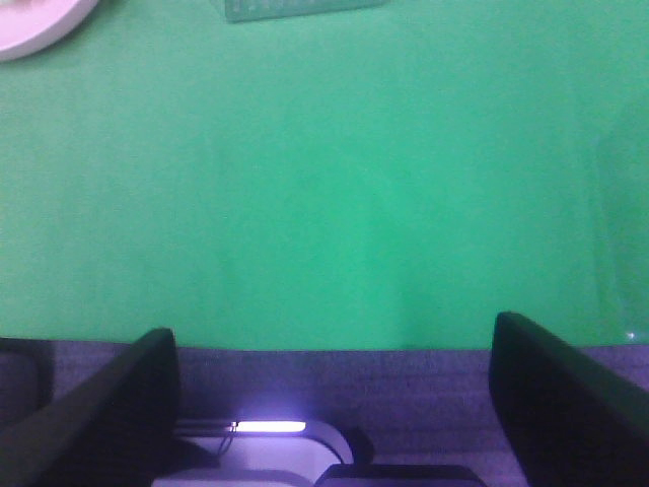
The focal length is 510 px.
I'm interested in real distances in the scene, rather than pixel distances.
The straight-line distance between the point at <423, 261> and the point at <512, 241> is 6 cm.
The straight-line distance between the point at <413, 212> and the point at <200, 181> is 15 cm.
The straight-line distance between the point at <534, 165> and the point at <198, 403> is 26 cm.
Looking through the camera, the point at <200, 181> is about 35 cm away.
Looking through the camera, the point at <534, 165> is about 33 cm away.
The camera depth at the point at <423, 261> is 32 cm.
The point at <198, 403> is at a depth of 33 cm.
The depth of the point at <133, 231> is 35 cm.
